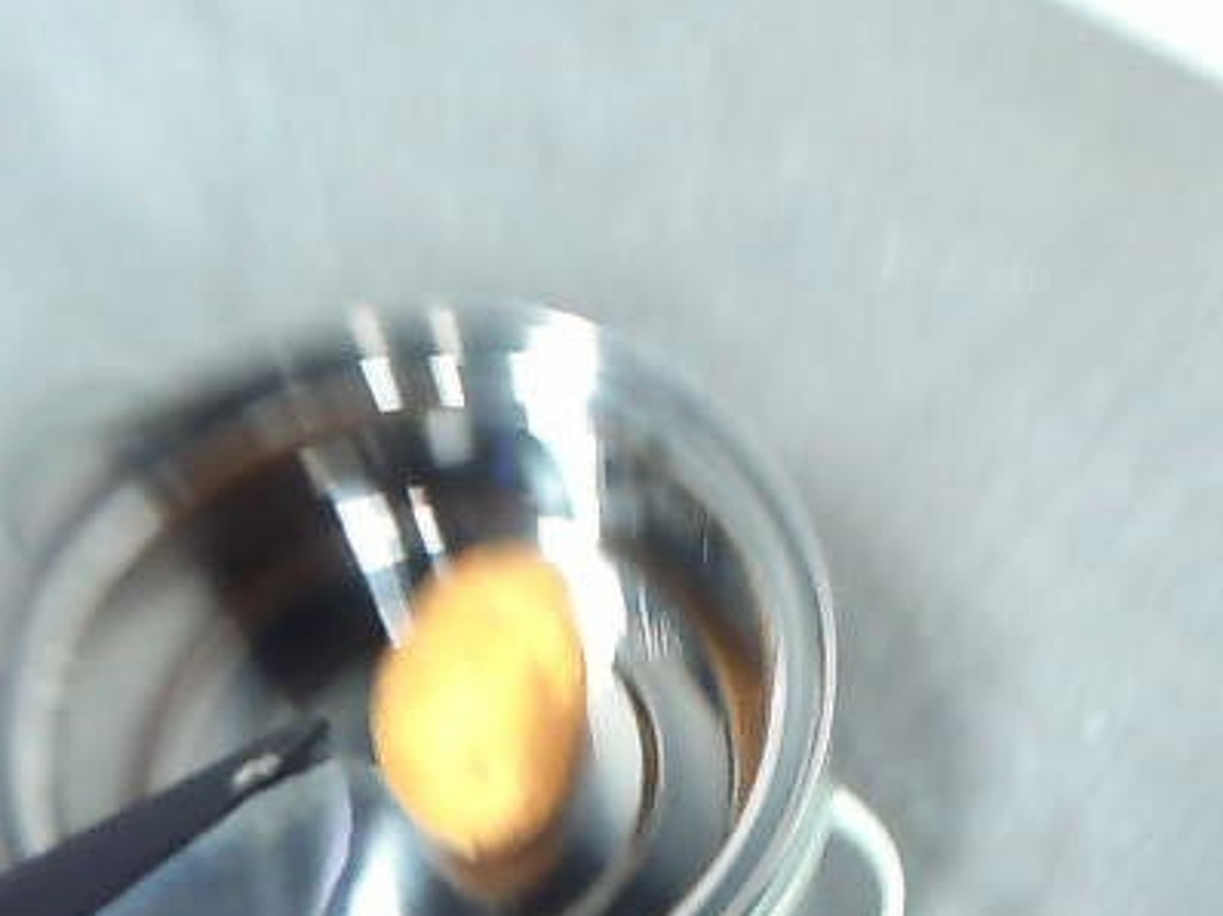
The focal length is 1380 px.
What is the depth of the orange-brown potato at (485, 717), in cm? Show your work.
Actual span ≈ 7.2 cm
Edge pixels: (372, 682), (592, 751)
Apparent span = √((592 − 372)² + (751 − 682)²) = 231 px
Depth = focal length × actual span ÷ apparent span = 1380 × 7.2 ÷ 231 = 43.0 cm
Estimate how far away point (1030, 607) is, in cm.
56.6
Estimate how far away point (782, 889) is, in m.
0.37
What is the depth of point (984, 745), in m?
0.53
